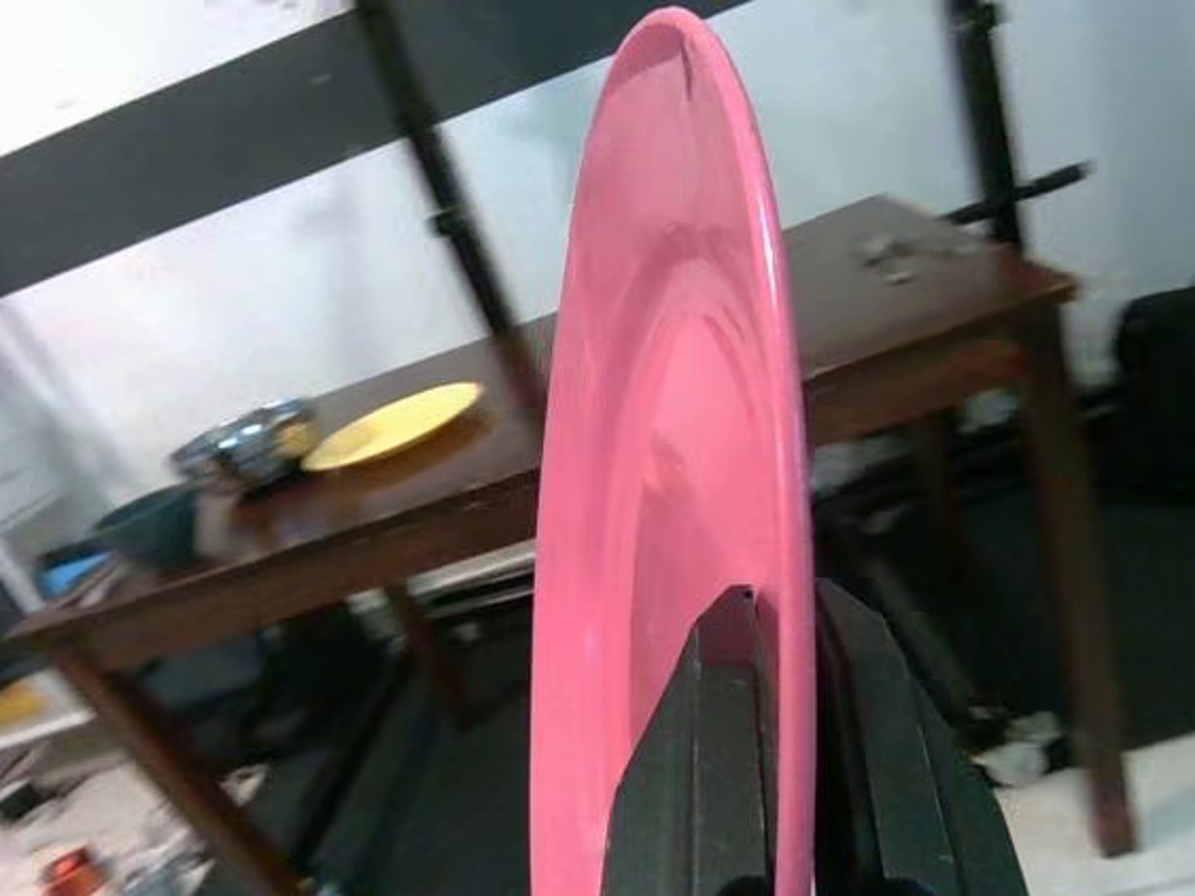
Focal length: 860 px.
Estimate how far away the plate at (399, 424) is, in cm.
94.9
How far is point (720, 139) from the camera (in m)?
0.11
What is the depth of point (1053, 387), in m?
0.74
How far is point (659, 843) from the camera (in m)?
0.07
